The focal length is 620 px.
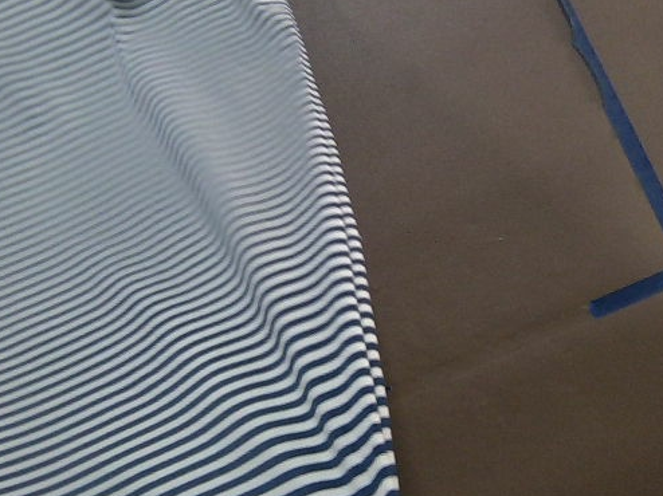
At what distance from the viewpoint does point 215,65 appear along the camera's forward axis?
0.362m

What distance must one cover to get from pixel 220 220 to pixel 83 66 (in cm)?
13.4

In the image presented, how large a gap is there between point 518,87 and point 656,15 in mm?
86

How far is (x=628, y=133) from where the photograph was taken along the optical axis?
335mm

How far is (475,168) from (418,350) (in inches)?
4.18

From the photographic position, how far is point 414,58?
35.7cm

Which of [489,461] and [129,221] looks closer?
[489,461]

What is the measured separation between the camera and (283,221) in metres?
0.323

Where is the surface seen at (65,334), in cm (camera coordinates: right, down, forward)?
(-14.3, 4.7, 33.8)

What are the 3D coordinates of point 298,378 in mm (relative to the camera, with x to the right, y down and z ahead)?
(-15, 62, 292)

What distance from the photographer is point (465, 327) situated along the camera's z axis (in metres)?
0.334

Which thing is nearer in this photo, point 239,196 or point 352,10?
point 239,196

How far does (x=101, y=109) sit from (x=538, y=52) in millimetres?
254

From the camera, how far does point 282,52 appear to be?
1.142 ft

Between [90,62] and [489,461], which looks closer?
[489,461]

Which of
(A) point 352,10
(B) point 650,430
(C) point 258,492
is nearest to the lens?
(C) point 258,492

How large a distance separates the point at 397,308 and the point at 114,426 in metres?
0.158

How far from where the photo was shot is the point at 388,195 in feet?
1.144

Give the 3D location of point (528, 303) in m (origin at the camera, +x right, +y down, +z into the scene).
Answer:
(0.106, 0.030, 0.331)

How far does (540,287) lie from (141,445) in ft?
0.725

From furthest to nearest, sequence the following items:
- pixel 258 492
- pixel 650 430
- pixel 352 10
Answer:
pixel 352 10
pixel 650 430
pixel 258 492

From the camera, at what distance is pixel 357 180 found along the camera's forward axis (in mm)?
352

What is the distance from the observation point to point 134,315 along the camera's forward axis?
0.334 metres
